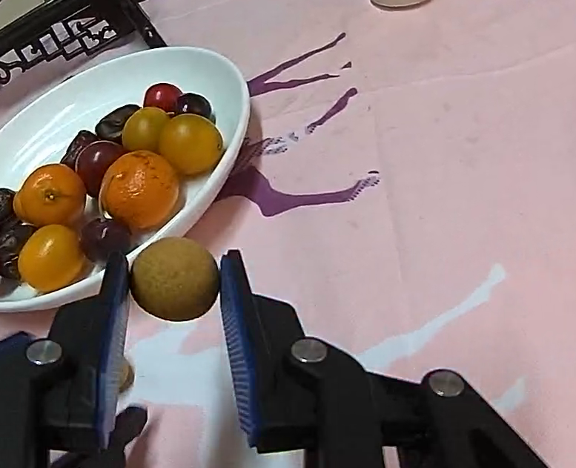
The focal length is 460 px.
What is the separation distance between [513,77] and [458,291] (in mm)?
150

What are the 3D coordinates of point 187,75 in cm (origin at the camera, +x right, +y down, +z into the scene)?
(-7.6, -12.4, 33.5)

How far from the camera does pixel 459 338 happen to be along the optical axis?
0.578 ft

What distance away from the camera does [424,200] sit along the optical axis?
223mm

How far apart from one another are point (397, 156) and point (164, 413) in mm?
176

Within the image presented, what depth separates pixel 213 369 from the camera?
20.0 centimetres

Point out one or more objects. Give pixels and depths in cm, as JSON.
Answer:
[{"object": "brown fruit", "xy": [173, 279], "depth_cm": 11.4}]

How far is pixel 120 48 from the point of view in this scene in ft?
1.521

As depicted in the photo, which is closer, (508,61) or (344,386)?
(344,386)

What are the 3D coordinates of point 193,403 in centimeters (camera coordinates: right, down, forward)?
(-3.8, 7.6, 19.2)

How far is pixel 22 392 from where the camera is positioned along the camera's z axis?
6.3 centimetres

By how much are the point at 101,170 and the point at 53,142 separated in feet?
0.440

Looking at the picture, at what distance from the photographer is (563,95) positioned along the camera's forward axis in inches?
9.02

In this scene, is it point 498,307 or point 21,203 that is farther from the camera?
point 21,203

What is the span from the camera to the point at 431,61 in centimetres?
28.7

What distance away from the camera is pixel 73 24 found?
0.433 m

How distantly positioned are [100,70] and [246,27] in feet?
0.483

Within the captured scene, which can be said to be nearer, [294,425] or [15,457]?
[15,457]
